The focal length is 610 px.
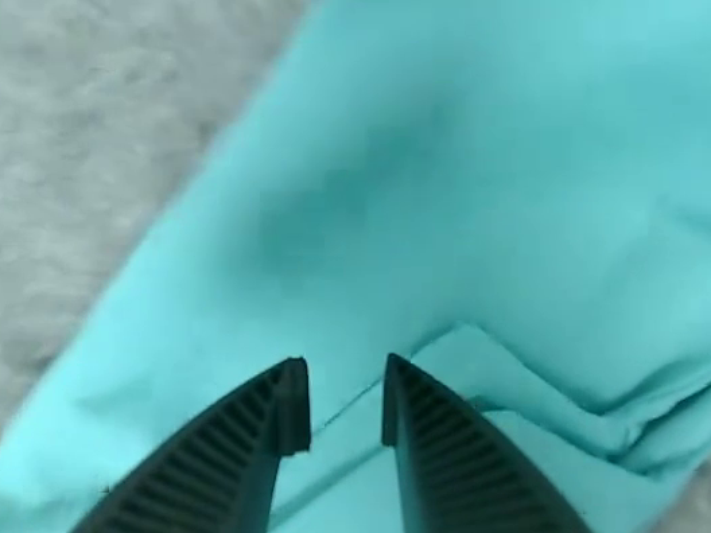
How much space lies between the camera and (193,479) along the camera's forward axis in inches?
3.63

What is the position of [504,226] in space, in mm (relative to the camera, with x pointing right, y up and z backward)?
(39, 10, -159)

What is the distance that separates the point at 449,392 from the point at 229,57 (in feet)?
0.348

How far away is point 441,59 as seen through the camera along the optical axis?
15.9 centimetres

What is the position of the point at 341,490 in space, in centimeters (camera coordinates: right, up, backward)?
(-0.4, -6.1, -16.5)

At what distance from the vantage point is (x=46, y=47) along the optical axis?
16.7 centimetres

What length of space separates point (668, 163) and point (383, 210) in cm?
7.2

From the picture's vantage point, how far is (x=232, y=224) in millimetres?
165

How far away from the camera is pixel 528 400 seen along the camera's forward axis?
160 millimetres

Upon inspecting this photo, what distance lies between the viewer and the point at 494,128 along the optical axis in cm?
15.8

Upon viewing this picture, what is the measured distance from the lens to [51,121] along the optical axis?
16.8cm

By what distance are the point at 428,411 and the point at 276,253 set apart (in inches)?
2.76

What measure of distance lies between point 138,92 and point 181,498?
11.7 centimetres

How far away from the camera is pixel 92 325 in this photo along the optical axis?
169mm

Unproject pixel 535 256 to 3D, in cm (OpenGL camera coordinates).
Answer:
(4.6, 0.3, -15.8)

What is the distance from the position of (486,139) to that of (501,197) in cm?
1.5

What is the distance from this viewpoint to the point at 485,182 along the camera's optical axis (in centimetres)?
15.9

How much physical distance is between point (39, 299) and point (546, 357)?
0.140 meters
